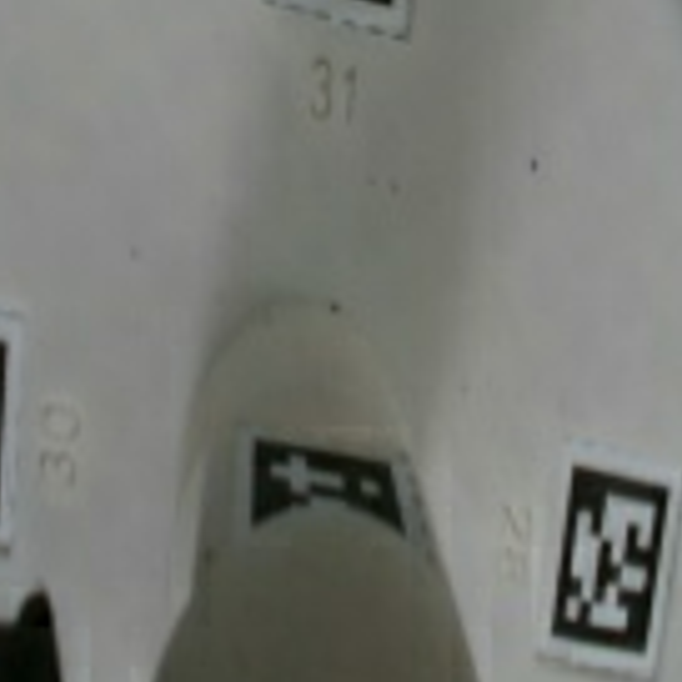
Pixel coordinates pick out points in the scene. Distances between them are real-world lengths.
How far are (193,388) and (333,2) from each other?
46mm

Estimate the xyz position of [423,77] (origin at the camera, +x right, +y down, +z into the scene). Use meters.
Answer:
(0.015, -0.026, 0.139)

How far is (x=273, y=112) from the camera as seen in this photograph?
0.450 ft

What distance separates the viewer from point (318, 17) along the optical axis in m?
0.14

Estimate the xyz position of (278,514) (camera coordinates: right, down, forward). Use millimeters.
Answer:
(-8, 12, 98)

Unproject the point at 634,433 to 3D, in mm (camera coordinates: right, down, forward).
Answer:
(57, 10, 154)

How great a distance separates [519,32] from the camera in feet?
0.46

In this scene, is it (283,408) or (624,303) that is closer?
(283,408)

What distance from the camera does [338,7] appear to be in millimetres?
136

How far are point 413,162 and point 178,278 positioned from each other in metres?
0.04

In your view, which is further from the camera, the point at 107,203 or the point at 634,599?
the point at 634,599

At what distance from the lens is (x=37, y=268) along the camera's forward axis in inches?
5.39

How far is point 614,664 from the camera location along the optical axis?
0.531ft

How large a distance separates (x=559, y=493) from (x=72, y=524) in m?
0.09

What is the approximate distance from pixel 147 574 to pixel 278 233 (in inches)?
1.71

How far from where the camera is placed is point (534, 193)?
14.4cm

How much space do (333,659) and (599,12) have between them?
0.312 feet

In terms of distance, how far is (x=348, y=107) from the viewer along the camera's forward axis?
0.454ft

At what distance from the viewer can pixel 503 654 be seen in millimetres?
159

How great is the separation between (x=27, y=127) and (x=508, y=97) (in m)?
0.08
